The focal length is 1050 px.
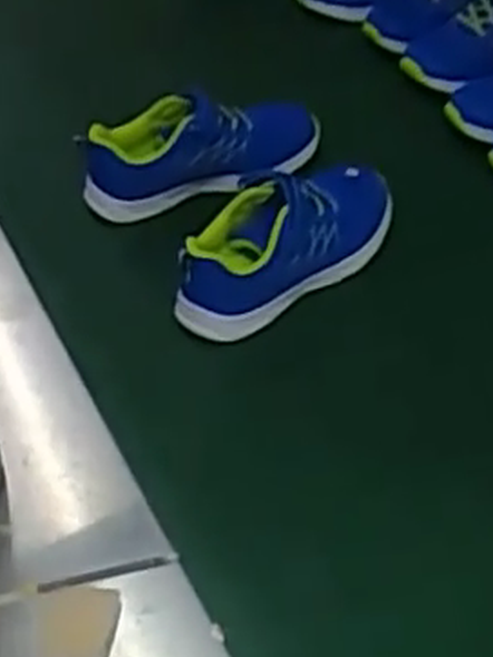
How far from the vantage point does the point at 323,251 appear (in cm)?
88.0

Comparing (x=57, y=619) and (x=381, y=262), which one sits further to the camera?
(x=381, y=262)

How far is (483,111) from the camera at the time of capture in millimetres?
1004

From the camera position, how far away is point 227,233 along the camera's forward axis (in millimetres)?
879

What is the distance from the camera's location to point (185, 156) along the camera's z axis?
37.11 inches

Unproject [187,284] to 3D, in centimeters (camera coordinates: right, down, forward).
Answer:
(-4.8, -3.6, 84.0)

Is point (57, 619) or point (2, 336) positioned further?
point (2, 336)

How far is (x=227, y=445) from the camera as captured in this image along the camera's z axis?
0.84 metres

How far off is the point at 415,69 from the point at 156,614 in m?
0.68

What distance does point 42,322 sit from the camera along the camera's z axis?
0.89 metres

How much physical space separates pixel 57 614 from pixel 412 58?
70.7cm

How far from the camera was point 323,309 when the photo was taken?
0.88 meters

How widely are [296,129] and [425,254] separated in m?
0.19

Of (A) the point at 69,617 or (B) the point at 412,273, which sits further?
(B) the point at 412,273

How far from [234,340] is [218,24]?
0.69m

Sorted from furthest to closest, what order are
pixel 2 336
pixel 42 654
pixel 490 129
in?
1. pixel 490 129
2. pixel 2 336
3. pixel 42 654

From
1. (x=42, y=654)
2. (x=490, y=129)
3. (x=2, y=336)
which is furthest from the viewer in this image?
(x=490, y=129)

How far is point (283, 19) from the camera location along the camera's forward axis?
1.28 meters

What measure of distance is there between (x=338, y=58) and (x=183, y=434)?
0.51 m

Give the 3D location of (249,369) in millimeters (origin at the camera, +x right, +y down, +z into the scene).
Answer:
(2, 34, 874)

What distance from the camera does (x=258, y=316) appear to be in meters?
0.86

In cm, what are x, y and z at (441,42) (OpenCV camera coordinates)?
(20.3, -29.8, 109.2)

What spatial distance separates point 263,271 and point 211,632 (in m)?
0.31
